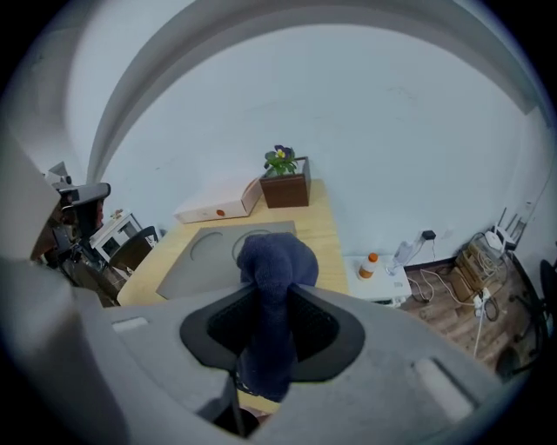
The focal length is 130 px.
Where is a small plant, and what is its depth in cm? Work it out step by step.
Location: (281, 161)
Edges: (266, 160), (294, 160)
Size in the image = 294 - 266 = 28 px
Actual size: about 7.9 cm
Depth = focal length * actual size / size in the image = 130 * 7.9 / 28 = 36.7 cm
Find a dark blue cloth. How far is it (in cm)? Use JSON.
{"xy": [273, 262], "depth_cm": 9.8}
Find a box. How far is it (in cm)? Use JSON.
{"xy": [231, 198], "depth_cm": 37.4}
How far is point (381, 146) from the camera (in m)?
0.38
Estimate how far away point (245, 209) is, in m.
0.38
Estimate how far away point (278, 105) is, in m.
0.38
